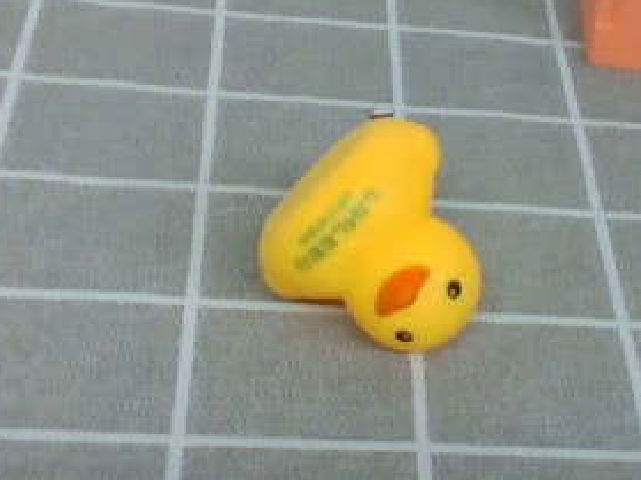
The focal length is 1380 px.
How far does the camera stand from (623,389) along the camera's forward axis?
290mm

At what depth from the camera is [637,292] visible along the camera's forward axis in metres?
0.314

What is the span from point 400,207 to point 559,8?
0.512 feet

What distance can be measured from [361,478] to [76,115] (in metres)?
0.129

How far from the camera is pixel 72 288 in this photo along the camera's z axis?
30.0 cm

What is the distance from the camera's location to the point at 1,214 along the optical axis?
1.037ft

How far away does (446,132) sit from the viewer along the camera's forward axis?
1.165ft

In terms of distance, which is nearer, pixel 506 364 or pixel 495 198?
pixel 506 364

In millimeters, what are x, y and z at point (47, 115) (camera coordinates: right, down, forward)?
(-65, -30, 345)

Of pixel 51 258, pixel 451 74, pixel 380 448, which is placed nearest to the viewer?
pixel 380 448

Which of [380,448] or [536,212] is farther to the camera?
[536,212]

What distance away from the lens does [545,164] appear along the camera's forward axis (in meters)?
0.349

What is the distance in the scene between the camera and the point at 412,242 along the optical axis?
277 mm

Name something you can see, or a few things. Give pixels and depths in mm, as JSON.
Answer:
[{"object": "duck", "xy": [371, 246], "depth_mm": 274}, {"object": "table", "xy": [28, 460], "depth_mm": 264}]

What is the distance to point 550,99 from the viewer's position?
0.372 meters

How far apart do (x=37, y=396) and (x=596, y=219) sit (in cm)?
13.8

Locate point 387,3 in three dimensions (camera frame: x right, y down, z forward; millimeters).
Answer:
(19, -68, 401)

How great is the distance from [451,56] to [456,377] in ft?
0.408
